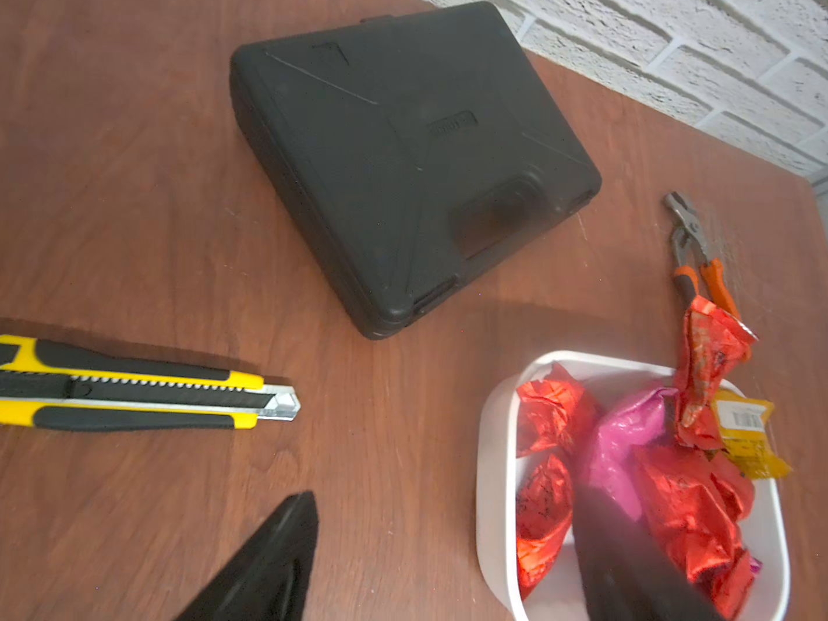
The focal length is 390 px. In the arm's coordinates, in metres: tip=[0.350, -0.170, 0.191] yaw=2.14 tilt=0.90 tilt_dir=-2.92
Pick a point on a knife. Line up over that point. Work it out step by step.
Knife: at (109, 385)
Spot straight below the gripper: (338, 461)
Error right in the image ≈ -0.124 m
Error up in the image ≈ 0.039 m
Image right, in the arm's axes = (cos(yaw), sin(yaw)) = (cos(2.14), sin(2.14)) = (-0.539, 0.842)
Image up, in the arm's axes = (-sin(yaw), cos(yaw)) = (-0.842, -0.539)
Move = error right · image right + error up · image up = -0.124 · (-0.539, 0.842) + 0.039 · (-0.842, -0.539) = (0.034, -0.125) m
New position = tip + move = (0.350, -0.170) + (0.034, -0.125) = (0.384, -0.295) m
Length of the move = √(0.034² + (-0.125)²) = 0.130 m
Already lined up (within 0.02 m)? 0.130 ≥ 0.02, so no
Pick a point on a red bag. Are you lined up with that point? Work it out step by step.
Red bag: at (708, 357)
Spot straight below the gripper: (338, 461)
Error right in the image ≈ 0.240 m
Error up in the image ≈ 0.062 m
Image right, in the arm's axes = (cos(yaw), sin(yaw)) = (cos(2.14), sin(2.14)) = (-0.539, 0.842)
Image up, in the arm's axes = (-sin(yaw), cos(yaw)) = (-0.842, -0.539)
Move = error right · image right + error up · image up = 0.240 · (-0.539, 0.842) + 0.062 · (-0.842, -0.539) = (-0.182, 0.169) m
New position = tip + move = (0.350, -0.170) + (-0.182, 0.169) = (0.168, -0.001) m
Length of the move = √((-0.182)² + 0.169²) = 0.248 m
Lined up (within 0.02 m)? 0.248 ≥ 0.02, so no
